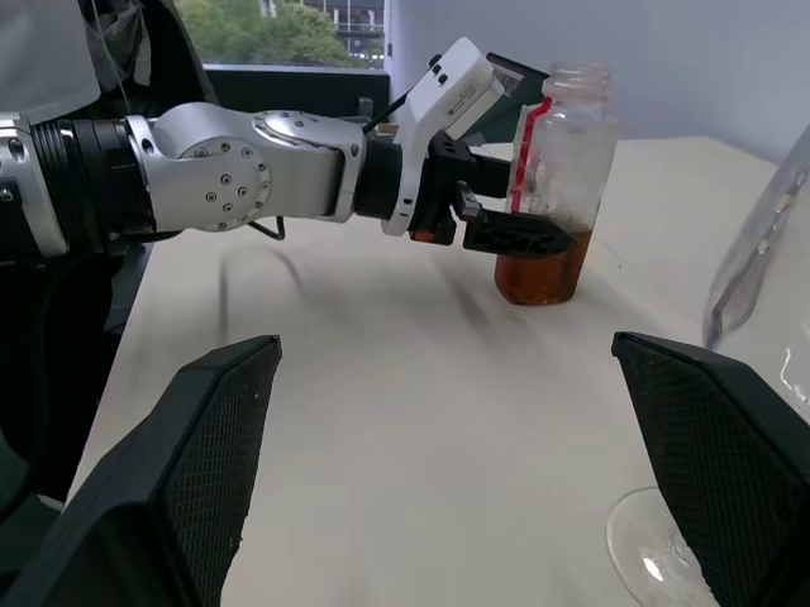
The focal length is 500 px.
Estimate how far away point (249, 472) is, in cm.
8.5
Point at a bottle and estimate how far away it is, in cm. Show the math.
Location: (566, 146)
Opposite edges: (530, 303), (584, 64)
Size in pixels = √((584 - 530)² + (303 - 64)²) = 245 px
Physical size ≈ 16.6 cm
Depth = focal length × physical size / size in pixels = 500 × 16.6 / 245 = 33.9 cm
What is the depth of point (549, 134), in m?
0.32
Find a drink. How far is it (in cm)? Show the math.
Location: (527, 281)
Opposite edges: (498, 289), (582, 264)
Size in pixels = √((582 - 498)² + (289 - 264)²) = 88 px
Physical size ≈ 6.5 cm
Depth = focal length × physical size / size in pixels = 500 × 6.5 / 88 = 36.9 cm
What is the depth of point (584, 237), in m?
0.36
